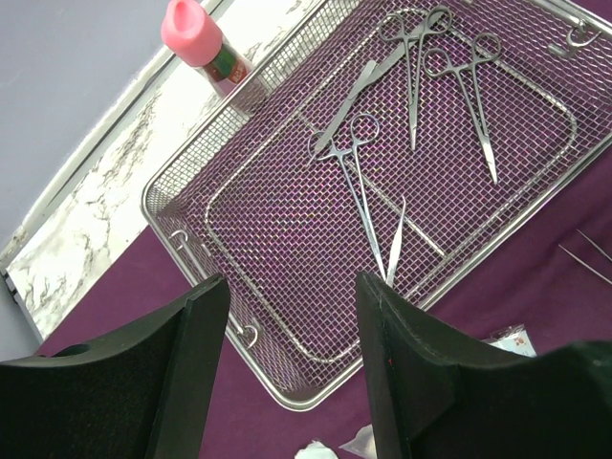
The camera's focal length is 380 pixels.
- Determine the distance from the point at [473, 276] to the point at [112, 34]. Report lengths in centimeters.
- 45.9 centimetres.
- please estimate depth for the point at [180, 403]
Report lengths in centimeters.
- 9.2 centimetres.
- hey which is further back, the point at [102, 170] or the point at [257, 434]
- The point at [102, 170].
